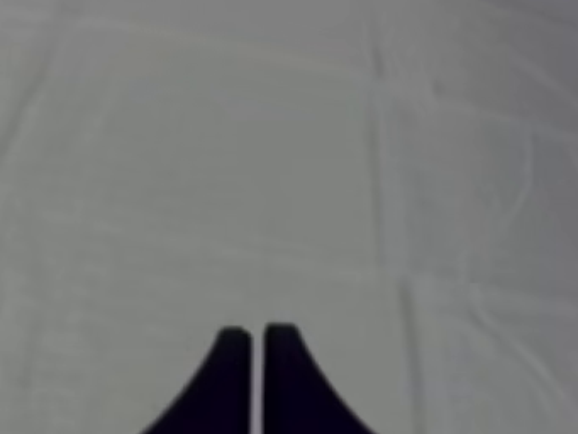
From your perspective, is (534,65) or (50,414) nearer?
(50,414)

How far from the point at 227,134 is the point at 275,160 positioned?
0.112 feet

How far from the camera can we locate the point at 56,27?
1.444 ft

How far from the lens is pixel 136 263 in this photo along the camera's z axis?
322mm

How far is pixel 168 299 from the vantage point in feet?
1.022

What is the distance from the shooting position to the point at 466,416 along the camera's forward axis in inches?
11.94

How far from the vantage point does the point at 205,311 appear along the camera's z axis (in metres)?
0.311

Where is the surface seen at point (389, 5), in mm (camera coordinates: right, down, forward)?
(89, -187, 560)

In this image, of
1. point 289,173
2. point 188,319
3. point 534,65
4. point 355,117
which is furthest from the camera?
point 534,65

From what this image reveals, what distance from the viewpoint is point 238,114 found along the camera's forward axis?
16.44 inches

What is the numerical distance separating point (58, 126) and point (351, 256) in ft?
0.622

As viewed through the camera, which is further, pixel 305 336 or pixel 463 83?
pixel 463 83

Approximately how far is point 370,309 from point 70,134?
0.201 metres

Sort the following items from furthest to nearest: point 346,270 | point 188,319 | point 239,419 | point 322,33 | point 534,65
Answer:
point 534,65 > point 322,33 > point 346,270 > point 188,319 > point 239,419

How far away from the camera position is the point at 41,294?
0.298 m

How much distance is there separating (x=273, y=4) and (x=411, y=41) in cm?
11.7

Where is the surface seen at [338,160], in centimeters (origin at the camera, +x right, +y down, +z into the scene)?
(3.1, -3.5, 41.0)

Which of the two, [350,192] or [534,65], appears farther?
[534,65]

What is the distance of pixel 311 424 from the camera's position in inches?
3.06

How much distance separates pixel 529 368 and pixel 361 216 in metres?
0.130

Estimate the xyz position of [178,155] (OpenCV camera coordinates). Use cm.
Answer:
(-6.5, -3.6, 38.3)

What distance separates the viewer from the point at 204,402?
3.25 inches

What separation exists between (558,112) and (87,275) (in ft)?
1.307
